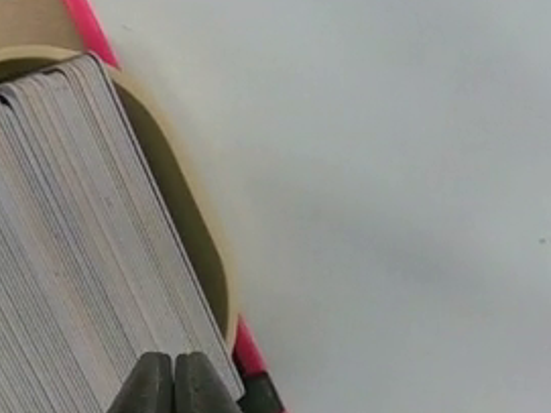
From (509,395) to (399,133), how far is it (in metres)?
0.08

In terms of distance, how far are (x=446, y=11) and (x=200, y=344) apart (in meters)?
0.09

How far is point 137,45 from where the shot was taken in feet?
0.71

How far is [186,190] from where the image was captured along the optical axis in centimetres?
19.7

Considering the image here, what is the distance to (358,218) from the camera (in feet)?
0.73

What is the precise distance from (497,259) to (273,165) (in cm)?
5.9

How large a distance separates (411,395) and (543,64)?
0.09 metres

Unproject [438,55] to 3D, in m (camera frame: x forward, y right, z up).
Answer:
(0.207, 0.036, 0.033)

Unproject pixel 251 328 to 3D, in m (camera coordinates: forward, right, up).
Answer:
(0.239, -0.007, -0.033)

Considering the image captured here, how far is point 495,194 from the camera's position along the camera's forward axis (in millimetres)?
217

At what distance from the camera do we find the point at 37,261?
173 millimetres

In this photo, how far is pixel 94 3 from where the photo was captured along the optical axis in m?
0.21

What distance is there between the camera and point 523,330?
0.750 feet

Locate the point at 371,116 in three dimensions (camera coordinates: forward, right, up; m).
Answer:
(0.214, 0.022, 0.021)

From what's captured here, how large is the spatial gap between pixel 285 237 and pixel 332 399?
0.164ft

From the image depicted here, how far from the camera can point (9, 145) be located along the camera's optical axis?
169mm

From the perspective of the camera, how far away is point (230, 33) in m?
0.21
